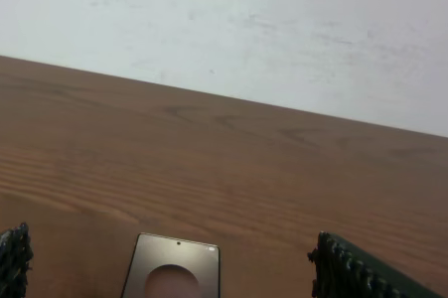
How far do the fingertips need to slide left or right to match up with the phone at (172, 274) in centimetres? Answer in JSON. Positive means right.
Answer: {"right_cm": -0.6}
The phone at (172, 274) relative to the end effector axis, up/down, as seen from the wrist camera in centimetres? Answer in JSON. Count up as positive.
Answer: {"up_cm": -15.8}
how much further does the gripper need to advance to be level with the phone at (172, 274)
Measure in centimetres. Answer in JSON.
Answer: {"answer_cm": 12.6}
